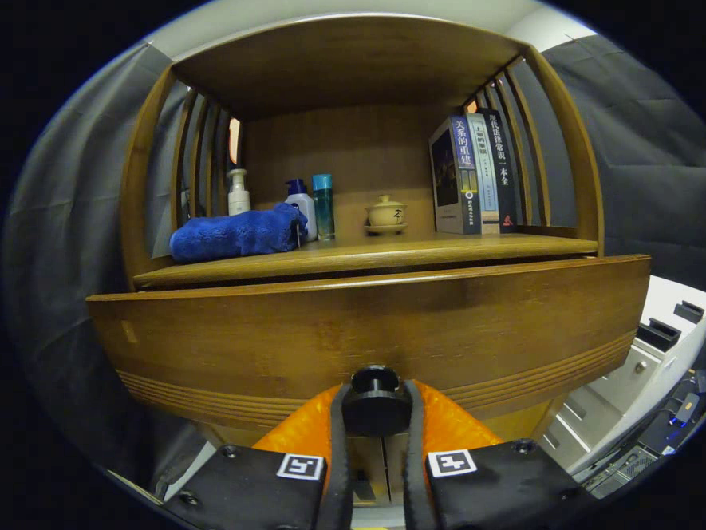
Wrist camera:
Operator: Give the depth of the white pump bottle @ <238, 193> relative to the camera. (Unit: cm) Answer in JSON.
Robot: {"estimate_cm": 45.5}
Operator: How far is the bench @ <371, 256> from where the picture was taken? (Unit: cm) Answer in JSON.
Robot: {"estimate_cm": 20.9}
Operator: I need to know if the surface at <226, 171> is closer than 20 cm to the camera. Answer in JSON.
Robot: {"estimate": false}
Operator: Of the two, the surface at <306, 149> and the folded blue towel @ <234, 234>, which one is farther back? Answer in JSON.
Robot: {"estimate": "surface at <306, 149>"}
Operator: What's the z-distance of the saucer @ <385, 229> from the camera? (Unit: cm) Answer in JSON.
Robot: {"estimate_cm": 46.5}
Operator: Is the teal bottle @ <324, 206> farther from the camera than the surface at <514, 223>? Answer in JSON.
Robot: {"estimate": true}
